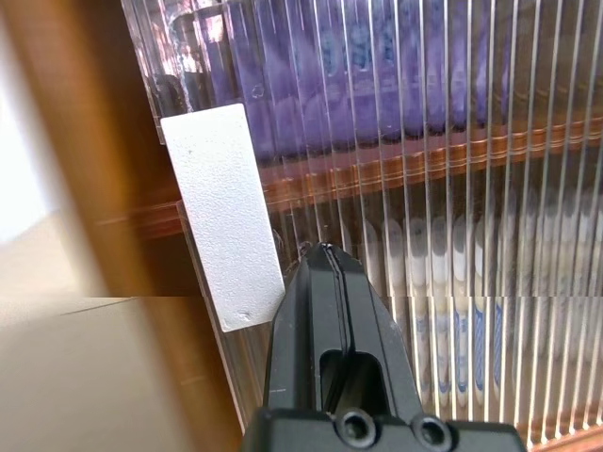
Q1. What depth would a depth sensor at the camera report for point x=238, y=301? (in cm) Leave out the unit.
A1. 9.2

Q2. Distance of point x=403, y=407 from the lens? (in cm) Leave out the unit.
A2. 6.3

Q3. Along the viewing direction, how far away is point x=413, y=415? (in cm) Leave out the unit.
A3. 6.3

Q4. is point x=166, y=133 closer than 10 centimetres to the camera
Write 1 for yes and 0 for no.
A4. 1

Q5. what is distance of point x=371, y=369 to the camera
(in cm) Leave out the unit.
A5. 6.8

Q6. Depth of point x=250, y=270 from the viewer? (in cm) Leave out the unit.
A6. 9.2

